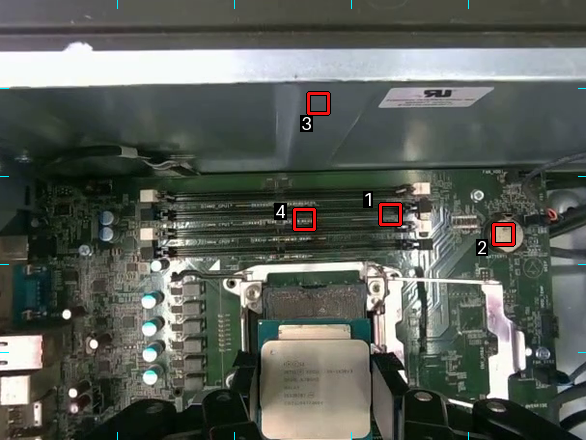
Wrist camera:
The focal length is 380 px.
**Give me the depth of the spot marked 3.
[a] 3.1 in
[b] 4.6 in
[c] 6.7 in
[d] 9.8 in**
b

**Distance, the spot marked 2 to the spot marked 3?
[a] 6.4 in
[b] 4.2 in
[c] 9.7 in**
a

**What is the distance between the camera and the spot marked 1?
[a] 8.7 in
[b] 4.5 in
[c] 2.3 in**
a

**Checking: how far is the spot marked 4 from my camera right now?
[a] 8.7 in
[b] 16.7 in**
a

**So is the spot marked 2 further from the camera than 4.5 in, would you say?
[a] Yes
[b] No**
a

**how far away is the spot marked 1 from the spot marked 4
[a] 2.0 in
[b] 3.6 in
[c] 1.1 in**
a

